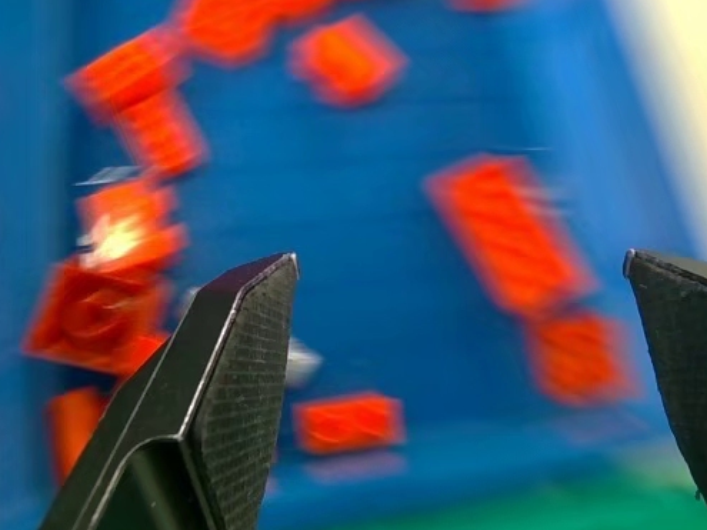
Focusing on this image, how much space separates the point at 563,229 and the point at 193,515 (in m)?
0.177

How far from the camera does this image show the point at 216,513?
66 millimetres

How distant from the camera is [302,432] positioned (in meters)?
0.189

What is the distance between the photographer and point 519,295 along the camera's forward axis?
0.674 ft

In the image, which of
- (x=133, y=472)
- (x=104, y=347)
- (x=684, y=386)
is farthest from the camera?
(x=104, y=347)

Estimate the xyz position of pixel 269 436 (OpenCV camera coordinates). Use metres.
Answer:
(-0.012, 0.025, 0.085)

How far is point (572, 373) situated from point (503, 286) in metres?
0.039

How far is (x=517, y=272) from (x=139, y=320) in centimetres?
13.3

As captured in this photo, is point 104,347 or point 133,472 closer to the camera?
point 133,472

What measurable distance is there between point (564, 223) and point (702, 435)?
13.9cm

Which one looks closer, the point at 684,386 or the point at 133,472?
the point at 133,472

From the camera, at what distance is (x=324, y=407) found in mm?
191

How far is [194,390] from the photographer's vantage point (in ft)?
0.208

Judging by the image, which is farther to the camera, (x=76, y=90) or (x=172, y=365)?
(x=76, y=90)

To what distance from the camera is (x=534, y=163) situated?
216 millimetres

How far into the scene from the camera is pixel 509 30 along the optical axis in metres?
0.235

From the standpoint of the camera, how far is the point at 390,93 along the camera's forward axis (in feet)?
0.761

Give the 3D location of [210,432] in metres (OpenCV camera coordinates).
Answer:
(-0.016, 0.018, 0.064)

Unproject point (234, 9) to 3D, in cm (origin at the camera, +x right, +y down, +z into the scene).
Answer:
(-5.0, -10.8, 23.4)

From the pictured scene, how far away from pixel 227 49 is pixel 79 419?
0.149 meters

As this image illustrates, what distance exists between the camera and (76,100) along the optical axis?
213 millimetres

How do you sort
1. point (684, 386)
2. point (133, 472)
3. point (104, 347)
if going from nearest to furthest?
1. point (133, 472)
2. point (684, 386)
3. point (104, 347)
